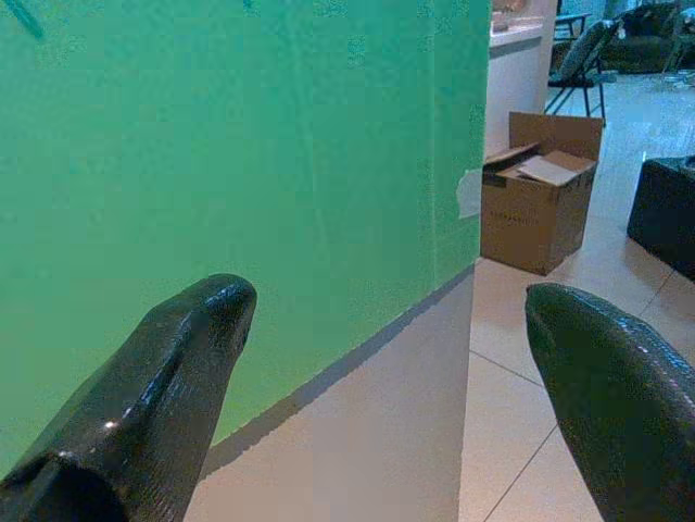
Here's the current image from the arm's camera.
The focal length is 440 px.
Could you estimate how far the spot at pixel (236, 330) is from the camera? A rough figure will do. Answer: 4 in
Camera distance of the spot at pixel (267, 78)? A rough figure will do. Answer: 9 in
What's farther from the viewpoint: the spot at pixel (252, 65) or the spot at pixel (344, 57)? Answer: the spot at pixel (344, 57)
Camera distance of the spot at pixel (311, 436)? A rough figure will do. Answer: 14 in
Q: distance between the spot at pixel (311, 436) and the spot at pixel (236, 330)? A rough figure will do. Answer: 12 in
